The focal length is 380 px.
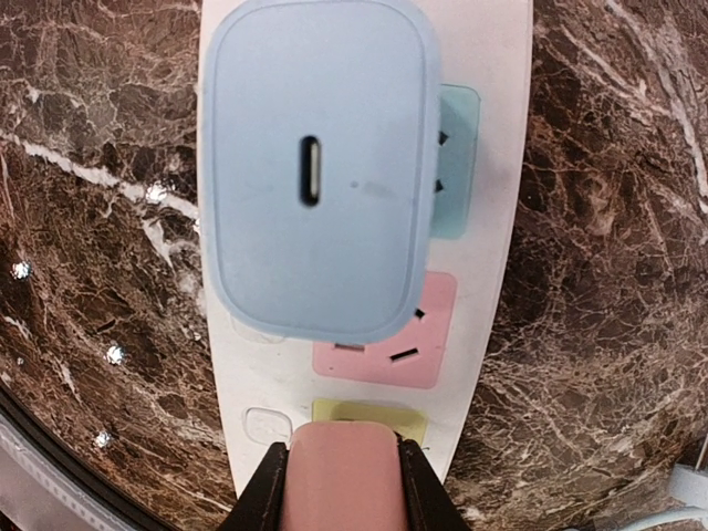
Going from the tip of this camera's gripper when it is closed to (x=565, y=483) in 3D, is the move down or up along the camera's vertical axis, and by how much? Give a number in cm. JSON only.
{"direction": "down", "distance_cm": 5.3}

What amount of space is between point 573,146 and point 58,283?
220 millimetres

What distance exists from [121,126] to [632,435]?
0.250 m

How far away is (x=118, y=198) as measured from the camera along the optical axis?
0.127m

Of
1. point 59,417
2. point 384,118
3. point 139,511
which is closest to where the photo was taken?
point 384,118

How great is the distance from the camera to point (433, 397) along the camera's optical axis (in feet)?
0.321

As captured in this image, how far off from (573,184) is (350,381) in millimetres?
89

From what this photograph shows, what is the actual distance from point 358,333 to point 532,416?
12.3 centimetres

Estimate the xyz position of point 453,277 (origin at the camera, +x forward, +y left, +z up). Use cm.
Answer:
(8.5, -2.5, -0.2)

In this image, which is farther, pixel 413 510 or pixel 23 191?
pixel 23 191

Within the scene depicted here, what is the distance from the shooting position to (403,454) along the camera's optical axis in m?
0.085

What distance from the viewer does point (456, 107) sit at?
72mm

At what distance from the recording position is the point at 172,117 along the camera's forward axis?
11.4 cm

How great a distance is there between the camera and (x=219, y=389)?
11.0cm

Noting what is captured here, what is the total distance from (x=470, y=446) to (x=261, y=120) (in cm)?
14.9

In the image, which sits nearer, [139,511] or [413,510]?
[413,510]

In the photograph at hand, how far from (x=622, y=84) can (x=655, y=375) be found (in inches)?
4.49

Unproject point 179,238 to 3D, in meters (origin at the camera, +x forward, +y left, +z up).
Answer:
(0.128, 0.059, 0.010)

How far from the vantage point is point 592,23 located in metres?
0.082

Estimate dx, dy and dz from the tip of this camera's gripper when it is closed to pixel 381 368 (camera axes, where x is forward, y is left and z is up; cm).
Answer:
(0.4, -0.9, 2.5)

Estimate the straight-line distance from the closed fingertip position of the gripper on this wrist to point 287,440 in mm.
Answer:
27

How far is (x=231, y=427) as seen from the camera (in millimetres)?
115

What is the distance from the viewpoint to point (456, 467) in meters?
0.145

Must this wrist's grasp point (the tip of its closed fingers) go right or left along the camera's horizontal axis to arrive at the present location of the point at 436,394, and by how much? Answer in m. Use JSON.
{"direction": "right", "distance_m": 0.025}

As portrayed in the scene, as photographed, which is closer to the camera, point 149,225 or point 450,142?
point 450,142

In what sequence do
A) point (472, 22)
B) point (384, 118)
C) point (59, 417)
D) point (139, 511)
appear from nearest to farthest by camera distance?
point (384, 118) < point (472, 22) < point (59, 417) < point (139, 511)

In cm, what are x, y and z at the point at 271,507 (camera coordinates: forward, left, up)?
(6.5, 1.5, -4.9)
